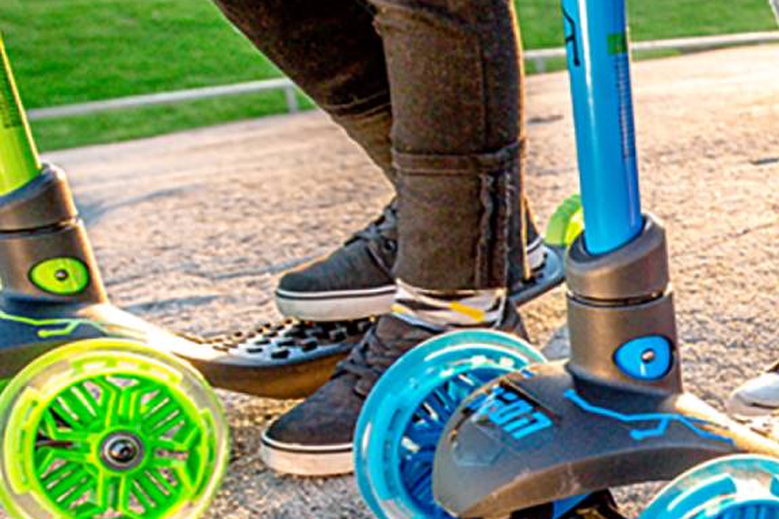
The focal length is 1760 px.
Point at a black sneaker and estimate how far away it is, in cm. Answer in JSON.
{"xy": [358, 274], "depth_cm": 119.6}
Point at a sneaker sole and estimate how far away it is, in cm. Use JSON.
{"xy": [382, 296], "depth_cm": 119.5}
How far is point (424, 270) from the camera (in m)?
1.043
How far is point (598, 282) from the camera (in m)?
0.869
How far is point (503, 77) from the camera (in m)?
1.029
